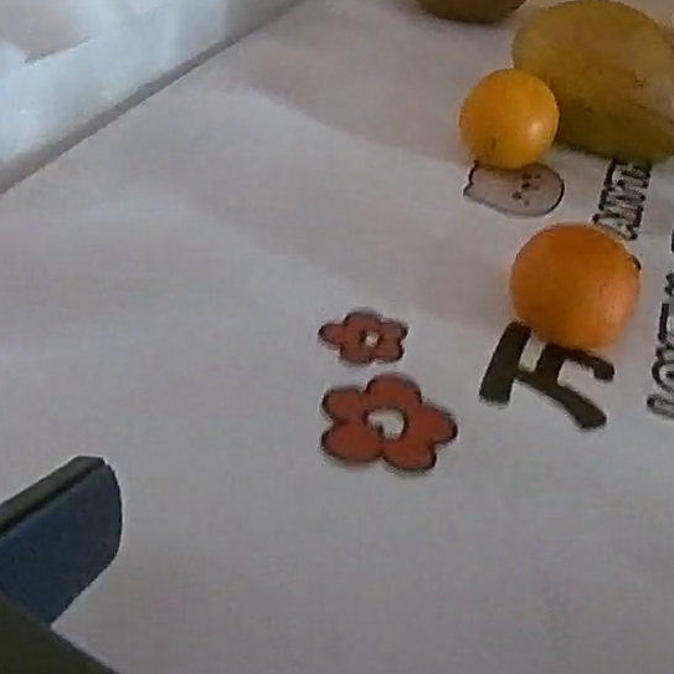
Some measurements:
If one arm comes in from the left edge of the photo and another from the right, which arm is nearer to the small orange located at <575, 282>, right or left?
right

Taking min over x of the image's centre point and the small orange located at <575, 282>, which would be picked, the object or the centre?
the centre

